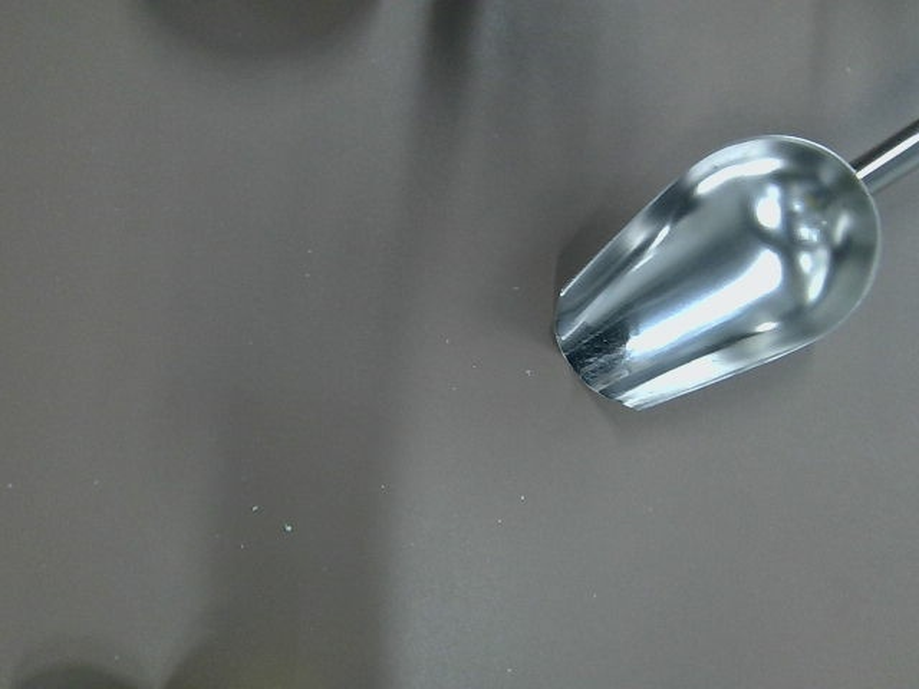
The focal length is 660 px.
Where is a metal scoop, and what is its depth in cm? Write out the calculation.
Position in the image: (751, 257)
Opposite edges: (702, 160), (796, 349)
Apparent span = √((796 − 702)² + (349 − 160)²) = 211 px
Actual span ≈ 9.9 cm
Depth = focal length × actual span / apparent span = 660 × 9.9 / 211 = 31.0 cm
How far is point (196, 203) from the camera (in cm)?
33.4
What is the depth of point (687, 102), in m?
0.338
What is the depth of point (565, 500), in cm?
33.4
